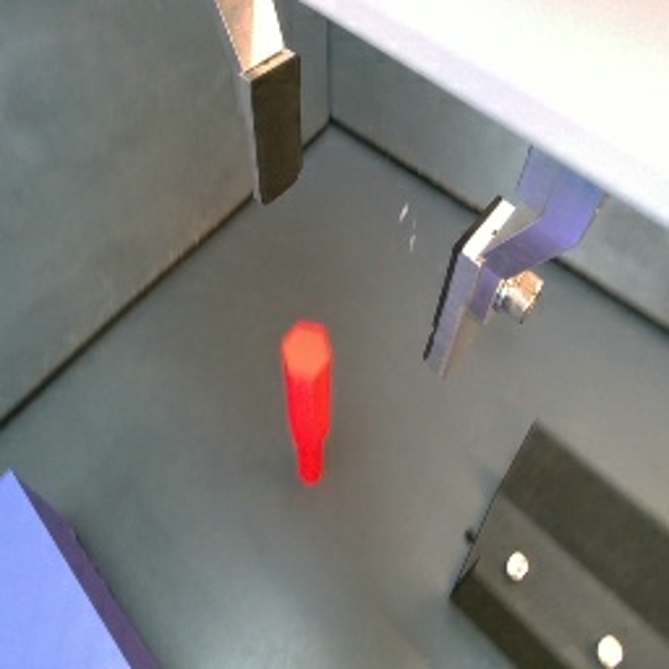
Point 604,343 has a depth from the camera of 12 in.
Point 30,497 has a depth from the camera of 8 in.
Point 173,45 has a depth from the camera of 13 in.
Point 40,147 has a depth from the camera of 11 in.
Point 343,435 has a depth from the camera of 11 in.
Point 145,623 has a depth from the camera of 9 in.
